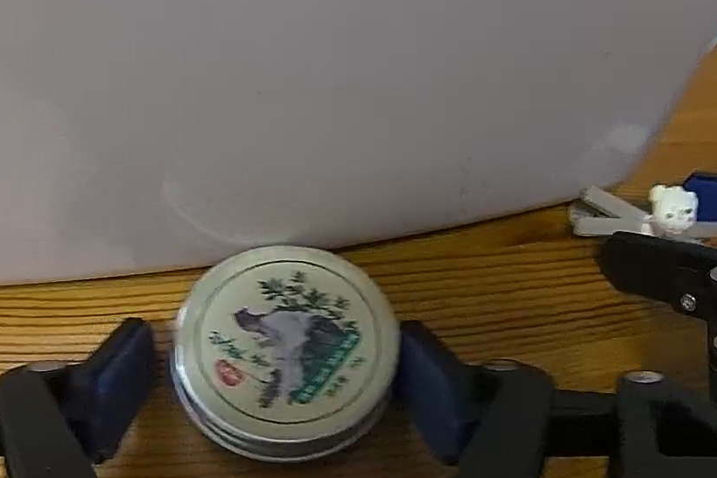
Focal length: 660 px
Can you estimate how wide the round balm tin actually is?
Just about 4.7cm.
How much distance separates the camera from the round balm tin?
I'd say 13.3cm.
